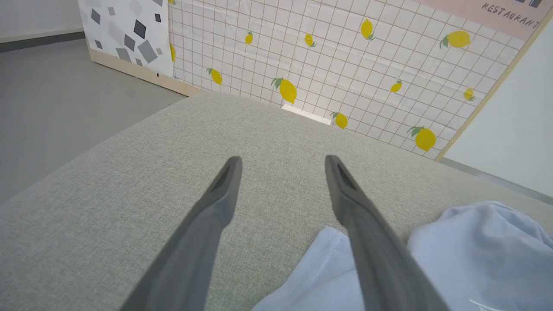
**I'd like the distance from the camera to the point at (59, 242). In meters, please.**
0.154

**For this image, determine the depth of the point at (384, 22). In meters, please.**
0.672

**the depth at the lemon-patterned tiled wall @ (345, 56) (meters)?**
0.759

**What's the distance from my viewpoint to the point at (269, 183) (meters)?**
0.236

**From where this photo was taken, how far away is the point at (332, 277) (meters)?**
0.168

